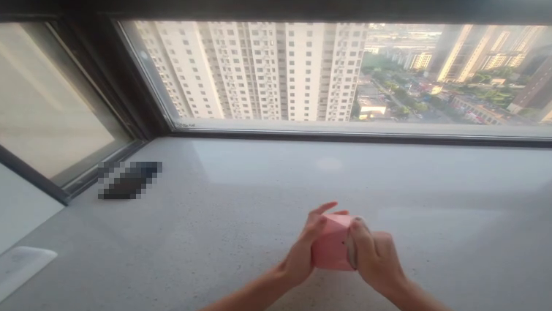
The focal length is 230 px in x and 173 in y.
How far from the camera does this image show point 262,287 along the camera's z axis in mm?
274

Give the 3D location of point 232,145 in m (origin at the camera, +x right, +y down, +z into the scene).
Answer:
(-0.142, -0.041, 0.793)

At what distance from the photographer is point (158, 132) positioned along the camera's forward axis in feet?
2.794

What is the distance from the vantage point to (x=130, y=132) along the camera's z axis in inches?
32.11

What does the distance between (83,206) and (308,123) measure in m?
0.700

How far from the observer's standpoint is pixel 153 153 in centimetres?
75.8

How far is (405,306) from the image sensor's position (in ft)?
0.790

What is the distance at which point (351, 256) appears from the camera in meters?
0.279

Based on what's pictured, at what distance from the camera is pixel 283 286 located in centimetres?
28.5

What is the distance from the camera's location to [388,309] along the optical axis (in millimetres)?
288

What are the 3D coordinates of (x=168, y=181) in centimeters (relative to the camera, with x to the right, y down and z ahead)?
(-28.1, 9.4, 62.9)

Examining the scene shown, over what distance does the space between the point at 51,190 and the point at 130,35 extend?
53.7 centimetres

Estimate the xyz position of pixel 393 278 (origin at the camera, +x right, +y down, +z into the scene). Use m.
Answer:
(0.150, 0.205, 0.249)

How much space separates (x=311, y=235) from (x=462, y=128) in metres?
0.865

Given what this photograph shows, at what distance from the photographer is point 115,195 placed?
1.927 ft
